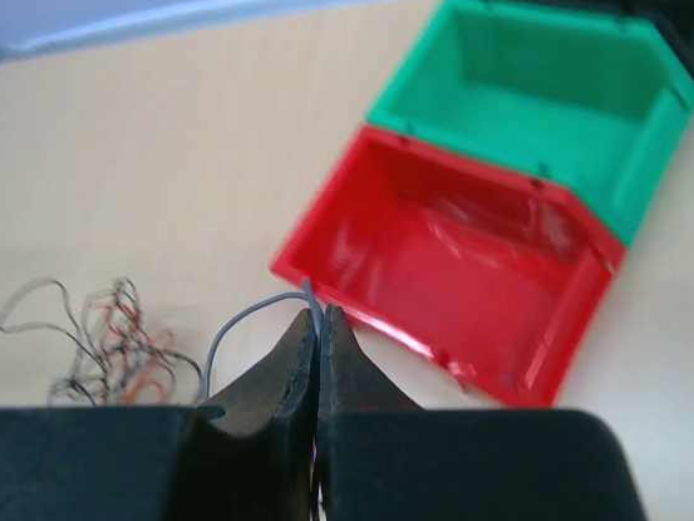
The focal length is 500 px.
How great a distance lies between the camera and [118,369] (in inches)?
16.16

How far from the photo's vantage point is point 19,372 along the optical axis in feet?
1.45

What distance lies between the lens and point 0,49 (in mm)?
695

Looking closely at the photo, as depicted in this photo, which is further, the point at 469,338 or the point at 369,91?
the point at 369,91

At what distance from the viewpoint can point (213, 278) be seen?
0.42m

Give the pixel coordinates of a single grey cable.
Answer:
(245, 313)

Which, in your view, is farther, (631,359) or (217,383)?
(217,383)

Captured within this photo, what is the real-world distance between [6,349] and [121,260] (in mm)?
136

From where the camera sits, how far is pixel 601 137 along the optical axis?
1.182 ft

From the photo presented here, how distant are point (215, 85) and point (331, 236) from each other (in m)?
0.28

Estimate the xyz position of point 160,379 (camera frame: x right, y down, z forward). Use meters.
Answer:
(-0.150, 0.095, 0.394)

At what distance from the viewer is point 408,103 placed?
14.14 inches

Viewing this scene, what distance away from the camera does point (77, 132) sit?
55.8cm

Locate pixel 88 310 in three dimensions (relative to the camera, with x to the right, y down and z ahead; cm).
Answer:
(-23.6, 4.6, 44.6)

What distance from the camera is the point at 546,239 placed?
322mm

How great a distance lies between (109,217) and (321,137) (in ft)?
0.74

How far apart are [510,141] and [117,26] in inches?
20.47
